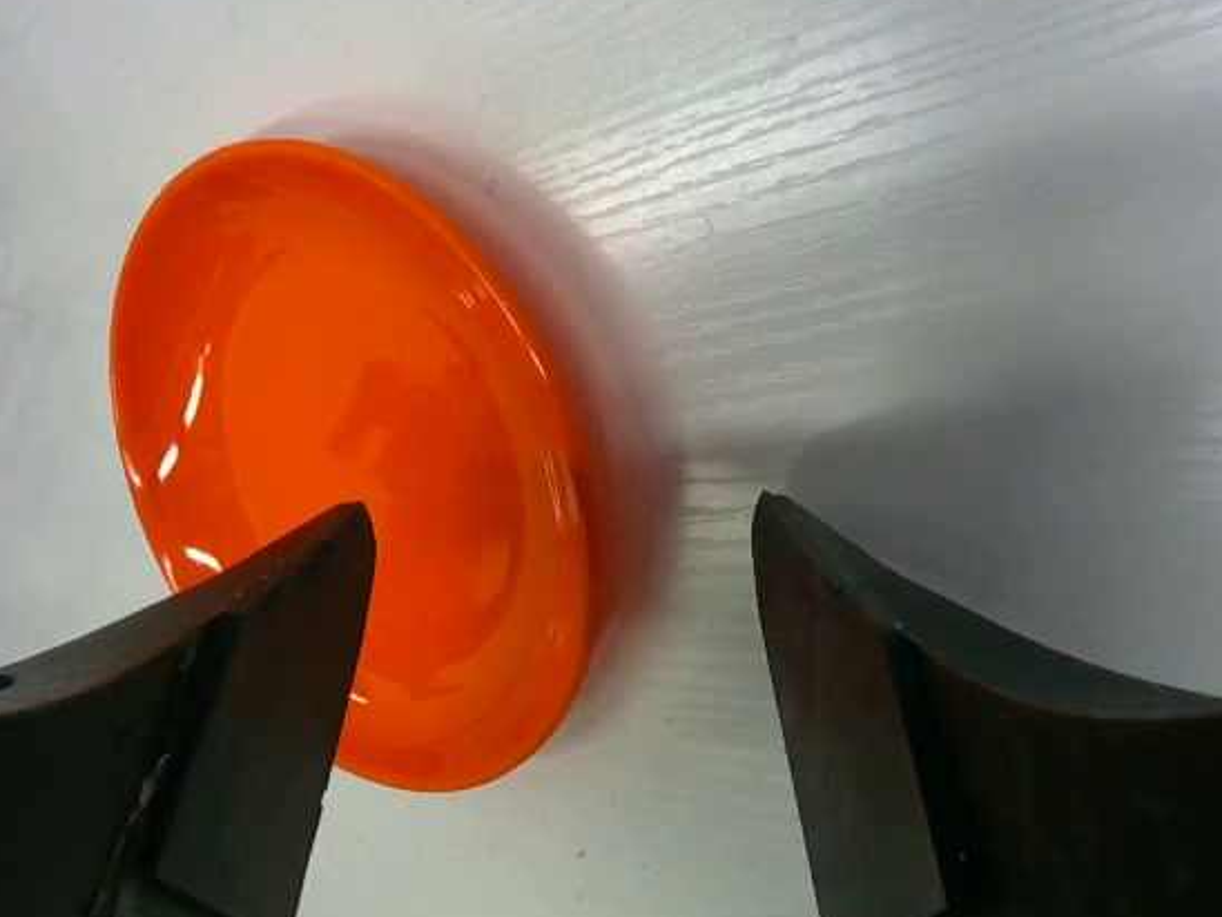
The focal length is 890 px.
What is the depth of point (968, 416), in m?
0.14
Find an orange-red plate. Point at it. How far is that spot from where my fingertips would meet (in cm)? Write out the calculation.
Where the fingertips would meet: at (561, 517), depth ≈ 14.9 cm
Orange-red plate: at (324, 351), depth ≈ 20.4 cm
Ahead = object depth - fingertip depth = 20.4 - 14.9 = 5.5 cm
Right of the fingertips ≈ -5.7 cm
Down from the fingertips ≈ -3.1 cm
Total distance = √(ahead² + right² + down²) = √(5.5² + (-5.7)² + (-3.1)²) = 8.5 cm
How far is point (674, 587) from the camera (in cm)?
17.2
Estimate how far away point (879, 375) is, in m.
0.14
